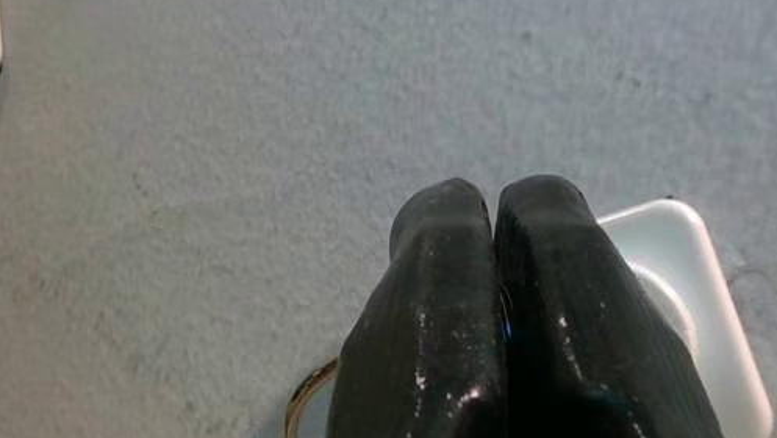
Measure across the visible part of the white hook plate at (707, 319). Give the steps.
Physical size ≈ 4.1 cm
Opposite edges: (642, 206), (772, 432)
Size in the image = √((772 − 642)² + (432 − 206)²) = 261 px
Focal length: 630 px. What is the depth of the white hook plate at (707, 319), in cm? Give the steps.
Distance = focal length × physical size ÷ size in the image = 630 × 4.1 ÷ 261 = 9.9 cm
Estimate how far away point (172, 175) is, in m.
0.183
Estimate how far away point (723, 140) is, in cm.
11.3
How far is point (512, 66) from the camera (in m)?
0.136
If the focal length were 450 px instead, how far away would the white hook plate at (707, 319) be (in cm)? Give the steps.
Distance = focal length × physical size ÷ size in the image = 450 × 4.1 ÷ 261 = 7.1 cm
